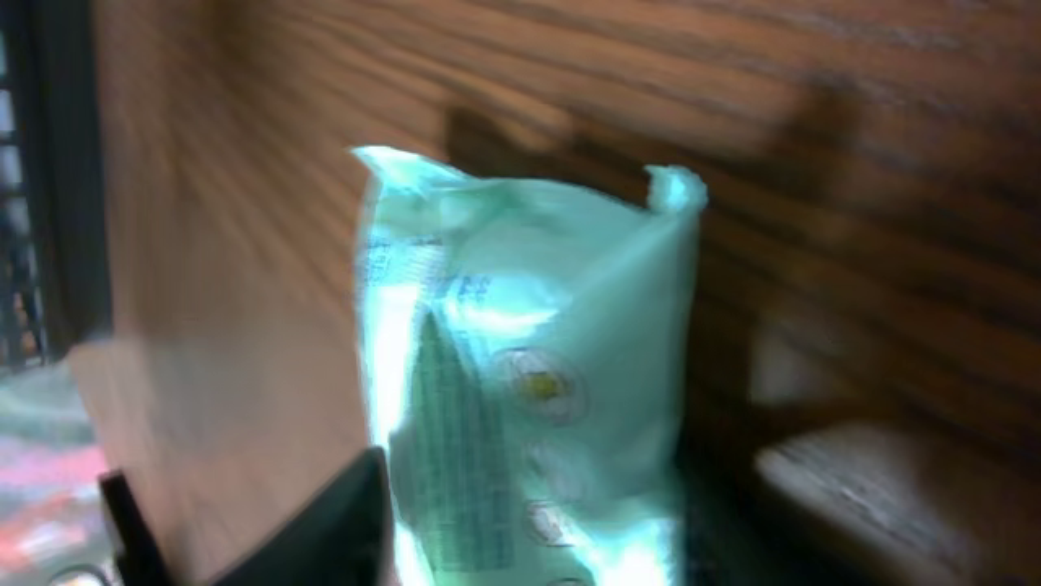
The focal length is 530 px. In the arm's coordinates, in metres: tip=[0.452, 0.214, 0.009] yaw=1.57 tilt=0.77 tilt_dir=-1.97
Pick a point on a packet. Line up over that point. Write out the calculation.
Packet: pixel (537, 406)
Where the gripper would land: (514, 484)
Error right in the image ~ 0.012 m
Error up in the image ~ 0.021 m
Image right, in the arm's axes = (cos(yaw), sin(yaw)) = (cos(1.57), sin(1.57)) = (0.001, 1.000)
Image up, in the arm's axes = (-sin(yaw), cos(yaw)) = (-1.000, 0.001)
Move = error right * image right + error up * image up = 0.012 * (0.001, 1.000) + 0.021 * (-1.000, 0.001) = (-0.021, 0.012) m
Target = tip + move = (0.452, 0.214) + (-0.021, 0.012) = (0.431, 0.226) m
Distance to move = sqrt((-0.021)**2 + 0.012**2) = 0.024 m
Lined up before the move (within 0.02 m)? 0.024 >= 0.02, so no
